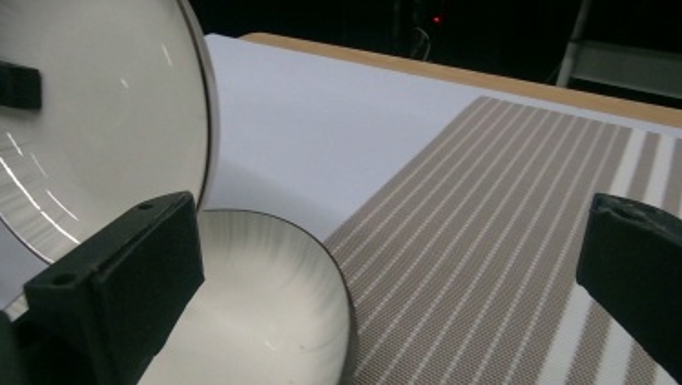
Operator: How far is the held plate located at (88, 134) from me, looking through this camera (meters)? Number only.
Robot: 0.231
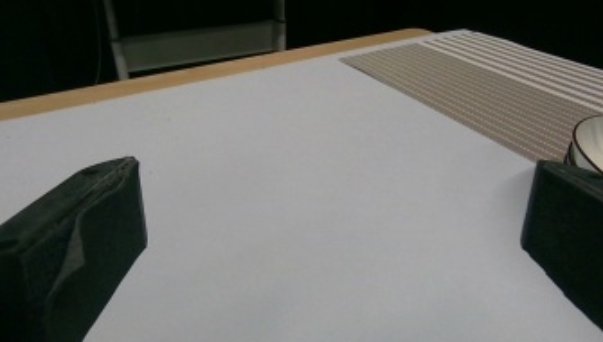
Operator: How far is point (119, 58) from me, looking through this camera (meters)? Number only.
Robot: 1.536
